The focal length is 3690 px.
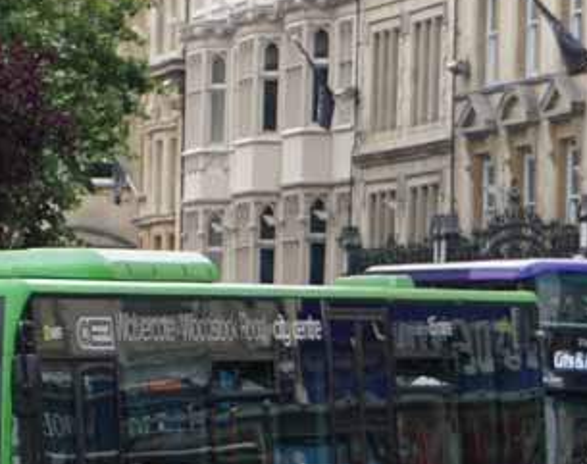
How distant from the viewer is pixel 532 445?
1174 inches

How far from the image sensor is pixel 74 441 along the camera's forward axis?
2154cm

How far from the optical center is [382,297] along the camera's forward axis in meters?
26.5

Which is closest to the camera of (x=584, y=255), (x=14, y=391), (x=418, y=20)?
(x=14, y=391)

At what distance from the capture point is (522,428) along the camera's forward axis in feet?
97.1

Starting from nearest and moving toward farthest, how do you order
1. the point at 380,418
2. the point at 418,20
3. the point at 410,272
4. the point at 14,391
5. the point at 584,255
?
1. the point at 14,391
2. the point at 380,418
3. the point at 410,272
4. the point at 584,255
5. the point at 418,20

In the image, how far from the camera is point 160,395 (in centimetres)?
2276

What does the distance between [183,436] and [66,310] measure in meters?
1.77

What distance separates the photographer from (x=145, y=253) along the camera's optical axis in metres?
23.5

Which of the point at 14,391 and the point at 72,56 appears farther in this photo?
the point at 72,56

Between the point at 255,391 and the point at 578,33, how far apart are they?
4570 centimetres

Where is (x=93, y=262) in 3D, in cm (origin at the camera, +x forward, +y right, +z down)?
(2228, -121, 19)

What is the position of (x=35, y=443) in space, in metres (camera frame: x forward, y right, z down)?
(21.02, -1.47, 1.21)

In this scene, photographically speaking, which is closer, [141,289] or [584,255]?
[141,289]

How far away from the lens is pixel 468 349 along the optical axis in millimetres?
28260

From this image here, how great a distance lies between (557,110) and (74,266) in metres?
47.9

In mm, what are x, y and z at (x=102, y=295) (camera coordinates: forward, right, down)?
(22075, -1141, 380)

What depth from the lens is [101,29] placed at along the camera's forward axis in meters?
72.4

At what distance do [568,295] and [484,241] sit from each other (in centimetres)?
2677

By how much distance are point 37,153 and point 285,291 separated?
92.4 feet

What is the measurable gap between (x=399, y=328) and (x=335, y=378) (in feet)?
4.44

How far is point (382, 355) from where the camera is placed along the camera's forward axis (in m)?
26.4

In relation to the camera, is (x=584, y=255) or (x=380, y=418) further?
(x=584, y=255)
